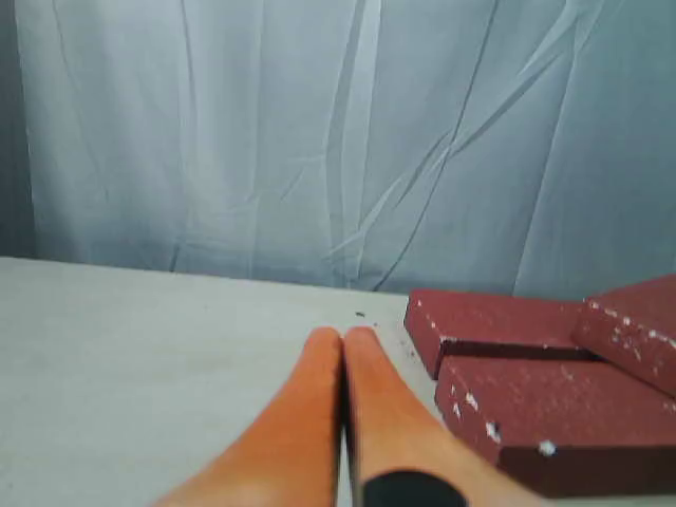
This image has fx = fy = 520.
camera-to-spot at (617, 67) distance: 28.0 inches
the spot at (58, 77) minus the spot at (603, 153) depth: -4.0 inches
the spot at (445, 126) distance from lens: 28.2 inches
